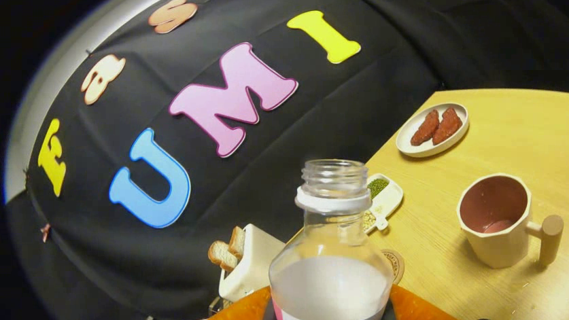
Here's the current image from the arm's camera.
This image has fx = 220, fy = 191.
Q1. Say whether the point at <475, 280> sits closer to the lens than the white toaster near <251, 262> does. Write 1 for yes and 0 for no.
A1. 1

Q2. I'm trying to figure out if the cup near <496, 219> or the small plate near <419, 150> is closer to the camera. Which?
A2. the cup

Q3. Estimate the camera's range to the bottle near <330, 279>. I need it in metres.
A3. around 0.079 meters

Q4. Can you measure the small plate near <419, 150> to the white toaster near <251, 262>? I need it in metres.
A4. around 0.482 meters

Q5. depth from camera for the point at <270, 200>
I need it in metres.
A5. around 0.702 meters

